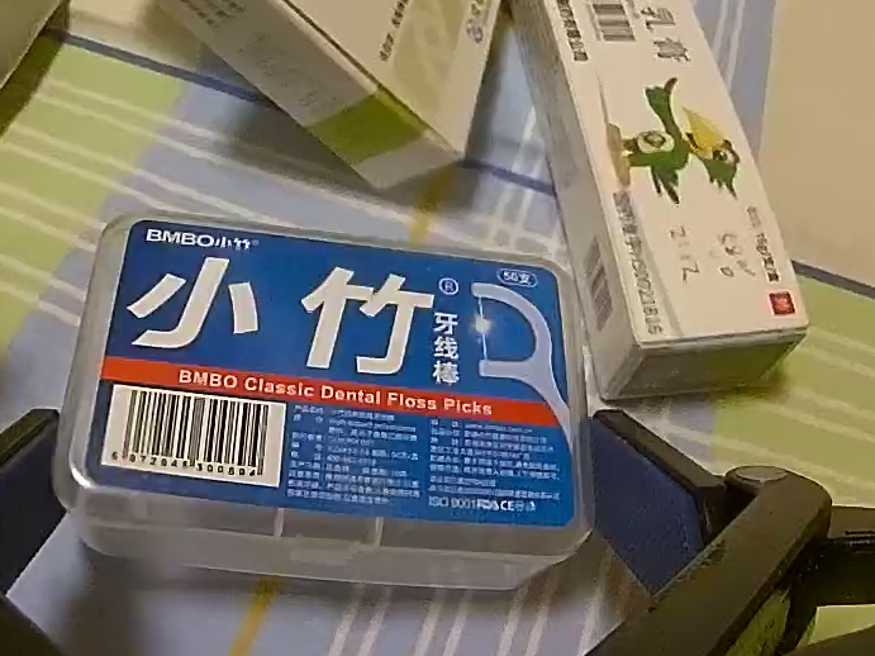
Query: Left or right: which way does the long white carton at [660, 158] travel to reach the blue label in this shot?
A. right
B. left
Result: B. left
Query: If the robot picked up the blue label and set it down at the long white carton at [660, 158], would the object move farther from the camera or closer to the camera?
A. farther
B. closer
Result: A. farther
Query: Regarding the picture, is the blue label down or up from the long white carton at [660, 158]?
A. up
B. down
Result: B. down
